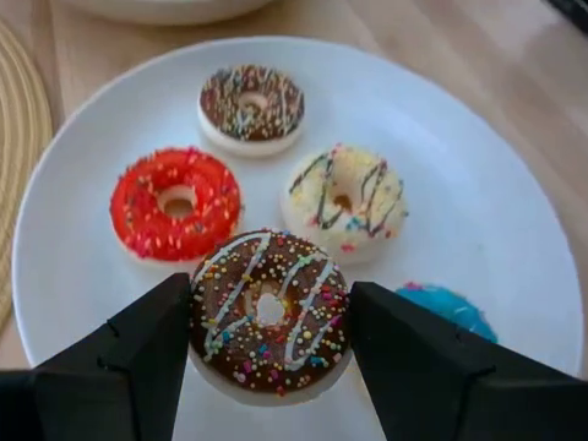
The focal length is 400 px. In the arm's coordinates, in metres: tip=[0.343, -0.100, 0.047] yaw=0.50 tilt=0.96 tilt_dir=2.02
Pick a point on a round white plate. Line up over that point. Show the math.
Round white plate: at (479, 233)
Where the gripper would land: (274, 293)
Error right in the image ≈ 0.084 m
Error up in the image ≈ 0.036 m
Image right, in the arm's axes = (cos(yaw), sin(yaw)) = (cos(0.50), sin(0.50)) = (0.878, 0.479)
Image up, in the arm's axes = (-sin(yaw), cos(yaw)) = (-0.479, 0.878)
Move = error right * image right + error up * image up = 0.084 * (0.878, 0.479) + 0.036 * (-0.479, 0.878) = (0.057, 0.072) m
Target = tip + move = (0.343, -0.100) + (0.057, 0.072) = (0.400, -0.028) m
Length of the move = sqrt(0.057^2 + 0.072^2) = 0.092 m
Lined up before the move (within 0.02 m)? 0.092 >= 0.02, so no
